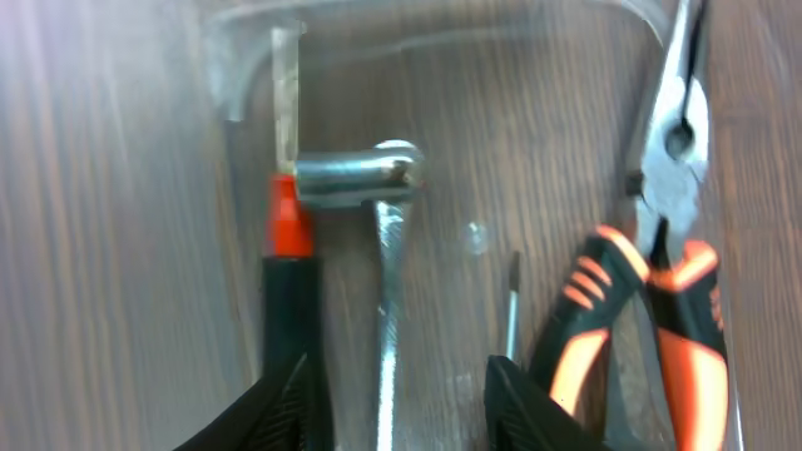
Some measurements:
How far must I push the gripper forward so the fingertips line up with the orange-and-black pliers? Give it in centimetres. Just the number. 3.1
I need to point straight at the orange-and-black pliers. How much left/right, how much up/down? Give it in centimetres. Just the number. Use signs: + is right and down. [+7.0, -1.4]
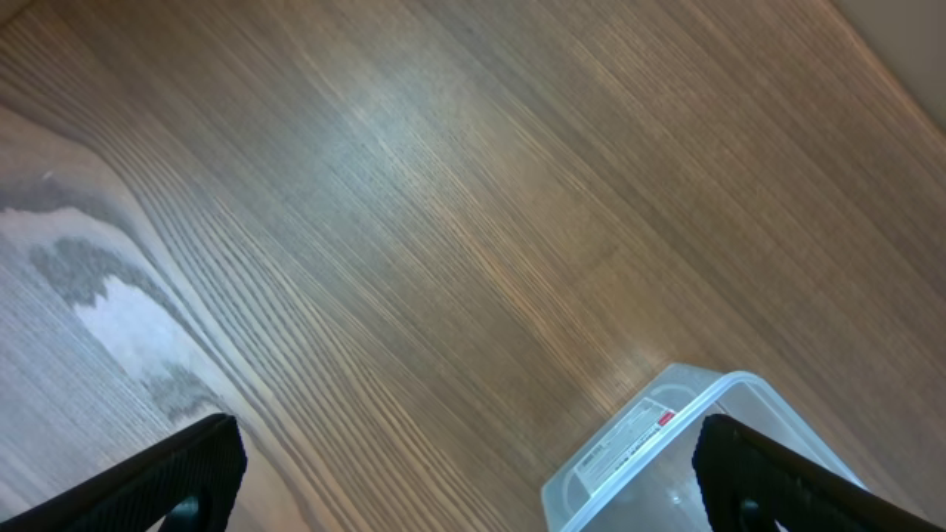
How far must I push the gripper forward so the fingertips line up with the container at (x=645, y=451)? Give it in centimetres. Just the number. 15.1
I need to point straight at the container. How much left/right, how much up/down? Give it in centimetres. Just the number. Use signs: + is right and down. [+10.9, +16.7]
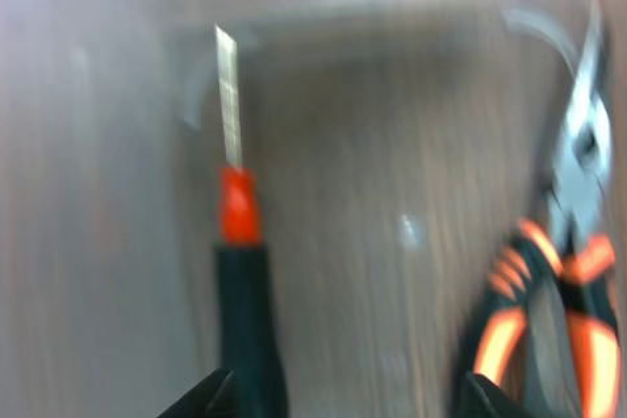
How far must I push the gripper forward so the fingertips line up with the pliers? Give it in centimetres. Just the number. 5.6
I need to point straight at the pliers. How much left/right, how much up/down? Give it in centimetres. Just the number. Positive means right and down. [+7.0, -0.6]
